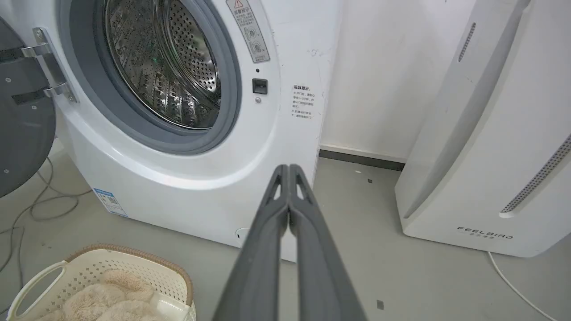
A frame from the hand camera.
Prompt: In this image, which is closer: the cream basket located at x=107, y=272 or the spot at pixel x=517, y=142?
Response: the spot at pixel x=517, y=142

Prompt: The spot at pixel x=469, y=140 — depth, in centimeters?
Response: 45.2 centimeters

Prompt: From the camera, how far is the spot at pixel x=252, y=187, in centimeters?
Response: 43.2 centimeters

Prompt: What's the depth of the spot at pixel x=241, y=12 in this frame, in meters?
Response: 0.272 meters

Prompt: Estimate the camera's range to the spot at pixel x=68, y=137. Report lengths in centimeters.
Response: 48.4 centimeters

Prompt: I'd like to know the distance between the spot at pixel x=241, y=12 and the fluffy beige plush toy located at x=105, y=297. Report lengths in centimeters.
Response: 57.1 centimeters

